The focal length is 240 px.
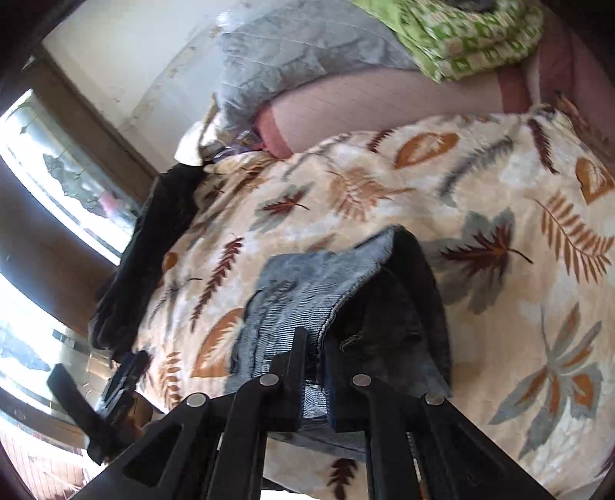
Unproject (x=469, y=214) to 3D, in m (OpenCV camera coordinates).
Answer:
(0.216, -0.077, 0.263)

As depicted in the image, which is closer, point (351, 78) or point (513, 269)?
point (513, 269)

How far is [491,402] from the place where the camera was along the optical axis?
148 mm

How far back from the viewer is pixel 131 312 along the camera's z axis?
531 mm

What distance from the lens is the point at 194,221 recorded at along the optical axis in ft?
2.197

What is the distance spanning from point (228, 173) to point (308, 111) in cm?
32.4

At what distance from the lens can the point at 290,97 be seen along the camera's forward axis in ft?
1.719

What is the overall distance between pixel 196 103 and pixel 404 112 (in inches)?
35.92

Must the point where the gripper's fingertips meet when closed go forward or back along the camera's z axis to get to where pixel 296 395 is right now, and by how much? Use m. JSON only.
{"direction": "back", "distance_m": 0.060}

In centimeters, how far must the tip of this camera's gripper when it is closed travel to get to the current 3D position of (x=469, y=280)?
20.5

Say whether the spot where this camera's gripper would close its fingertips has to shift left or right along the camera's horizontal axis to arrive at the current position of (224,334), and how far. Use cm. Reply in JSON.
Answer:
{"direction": "left", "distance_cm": 14.3}

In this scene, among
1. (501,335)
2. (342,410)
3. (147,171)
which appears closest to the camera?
(342,410)

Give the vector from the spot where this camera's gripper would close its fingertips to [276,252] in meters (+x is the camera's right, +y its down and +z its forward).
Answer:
(-0.061, -0.068, 0.279)

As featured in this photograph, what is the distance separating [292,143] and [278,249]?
0.388 metres

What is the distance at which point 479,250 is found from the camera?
0.775 ft

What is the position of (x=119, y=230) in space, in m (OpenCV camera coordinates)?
(-1.005, -0.210, 0.927)

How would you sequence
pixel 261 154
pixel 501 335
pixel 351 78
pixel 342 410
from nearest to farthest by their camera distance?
pixel 342 410
pixel 501 335
pixel 351 78
pixel 261 154

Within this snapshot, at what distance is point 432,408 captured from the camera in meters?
0.058

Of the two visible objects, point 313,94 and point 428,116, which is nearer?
point 428,116

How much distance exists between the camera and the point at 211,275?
0.468 meters

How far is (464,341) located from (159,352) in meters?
0.539

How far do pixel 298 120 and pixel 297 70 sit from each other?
0.490 ft

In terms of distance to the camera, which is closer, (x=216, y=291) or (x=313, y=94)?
(x=216, y=291)

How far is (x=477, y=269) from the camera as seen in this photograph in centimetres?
22.6

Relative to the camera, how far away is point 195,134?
26.69 inches

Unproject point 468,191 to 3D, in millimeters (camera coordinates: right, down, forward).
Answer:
(233, -117, 281)

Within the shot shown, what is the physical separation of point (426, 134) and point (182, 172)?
0.793m
